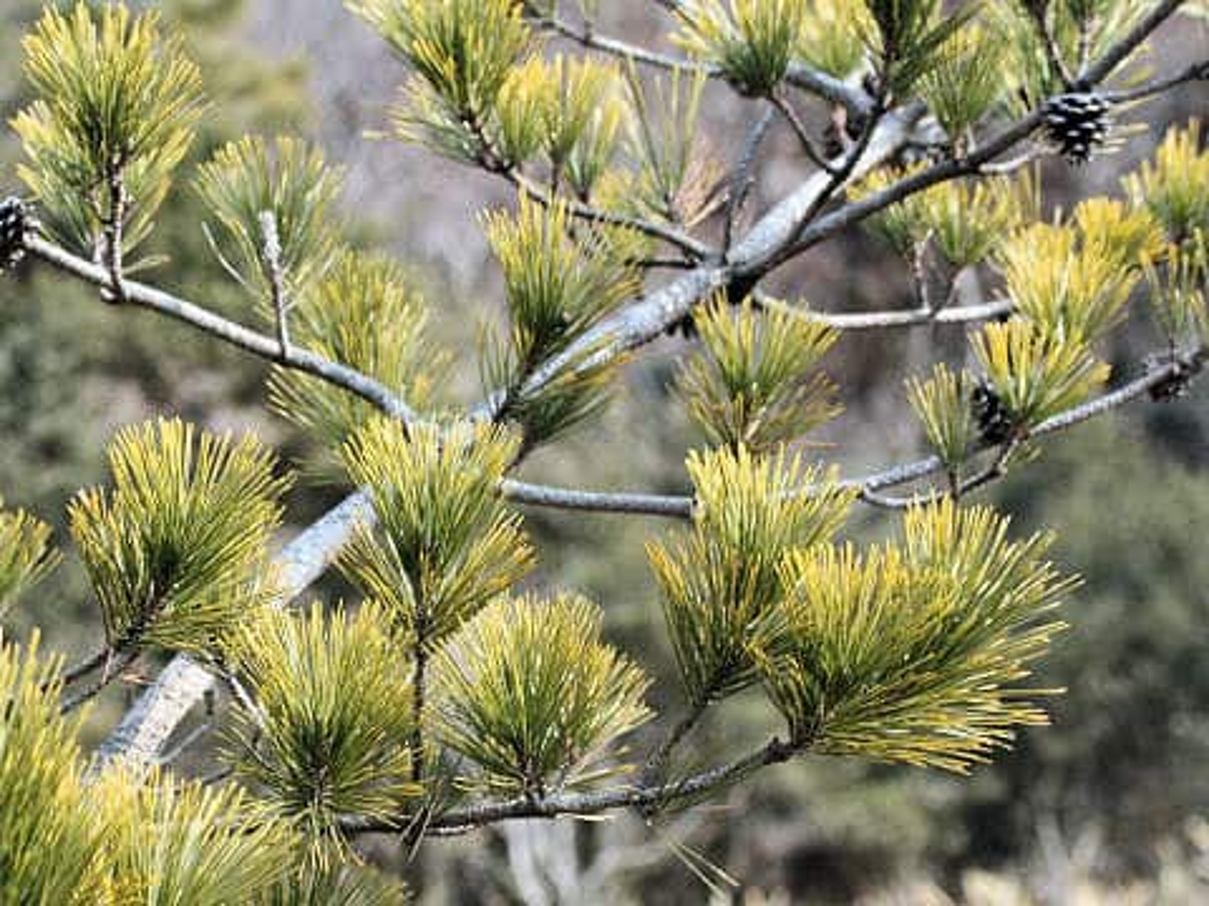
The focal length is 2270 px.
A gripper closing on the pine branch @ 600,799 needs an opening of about one centimetre.
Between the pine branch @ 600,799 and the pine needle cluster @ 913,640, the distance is twenty centimetres.
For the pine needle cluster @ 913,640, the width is thirteen centimetres.
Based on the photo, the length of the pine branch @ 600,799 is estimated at twenty-six centimetres.
